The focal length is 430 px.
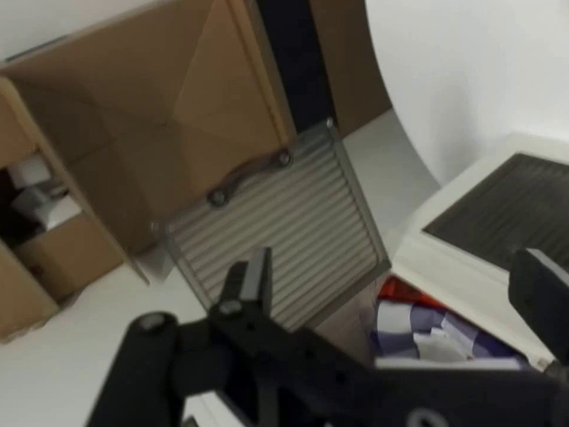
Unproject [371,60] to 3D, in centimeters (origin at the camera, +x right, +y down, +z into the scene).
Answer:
(28.8, -50.3, 141.6)

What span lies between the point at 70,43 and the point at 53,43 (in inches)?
1.47

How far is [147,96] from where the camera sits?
43.37 inches

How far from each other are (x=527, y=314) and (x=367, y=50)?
1379 mm

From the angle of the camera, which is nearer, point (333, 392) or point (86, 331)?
point (333, 392)

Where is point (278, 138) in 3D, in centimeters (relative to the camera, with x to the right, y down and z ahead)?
(-1.9, -23.7, 137.8)

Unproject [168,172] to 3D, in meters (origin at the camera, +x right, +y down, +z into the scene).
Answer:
(-0.313, -0.111, 1.197)

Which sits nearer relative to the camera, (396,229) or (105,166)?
(396,229)

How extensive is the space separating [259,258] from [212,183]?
118.8 cm

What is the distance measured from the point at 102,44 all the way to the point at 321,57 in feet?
2.002

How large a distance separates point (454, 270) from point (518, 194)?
0.498 ft

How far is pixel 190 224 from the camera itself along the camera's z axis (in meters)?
0.352

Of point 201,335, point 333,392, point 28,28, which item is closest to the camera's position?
point 333,392

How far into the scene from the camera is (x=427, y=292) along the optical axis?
18.39 inches

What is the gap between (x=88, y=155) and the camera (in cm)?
105.8

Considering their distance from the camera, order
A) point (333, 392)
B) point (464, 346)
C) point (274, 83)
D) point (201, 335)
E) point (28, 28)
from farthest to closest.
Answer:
1. point (274, 83)
2. point (28, 28)
3. point (464, 346)
4. point (201, 335)
5. point (333, 392)

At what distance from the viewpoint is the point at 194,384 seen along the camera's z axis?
11.3 cm

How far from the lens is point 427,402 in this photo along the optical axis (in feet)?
0.249

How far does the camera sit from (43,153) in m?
0.966

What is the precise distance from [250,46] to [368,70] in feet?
1.431

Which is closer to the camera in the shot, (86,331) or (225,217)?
(225,217)

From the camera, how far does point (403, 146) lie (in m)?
1.305

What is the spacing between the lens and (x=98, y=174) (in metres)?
1.075
